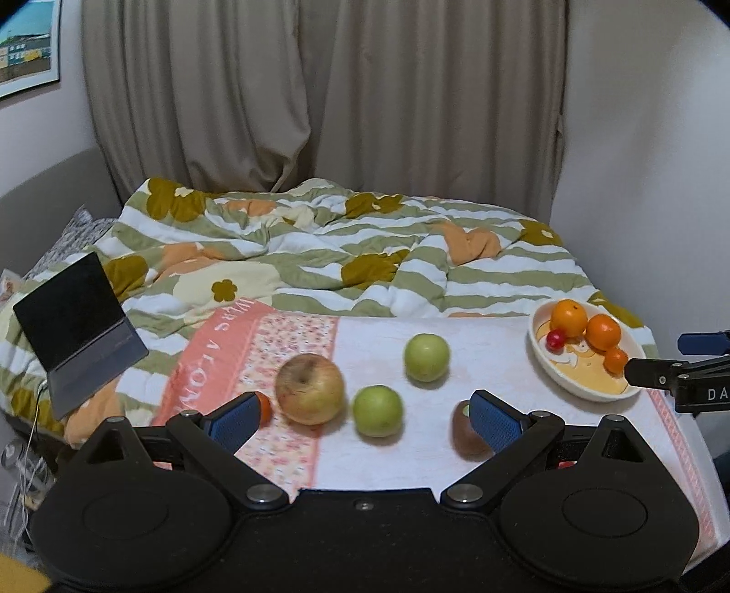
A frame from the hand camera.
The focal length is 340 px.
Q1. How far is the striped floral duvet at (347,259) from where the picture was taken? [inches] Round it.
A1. The depth is 37 inches.

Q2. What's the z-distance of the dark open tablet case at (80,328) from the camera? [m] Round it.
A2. It's about 0.66 metres away.

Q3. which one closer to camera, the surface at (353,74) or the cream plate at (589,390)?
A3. The cream plate at (589,390) is in front.

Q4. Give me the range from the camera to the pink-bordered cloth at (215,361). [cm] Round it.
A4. Roughly 40 centimetres.

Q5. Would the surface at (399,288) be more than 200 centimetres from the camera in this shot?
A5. no

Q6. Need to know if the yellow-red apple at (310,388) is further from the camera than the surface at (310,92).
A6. no

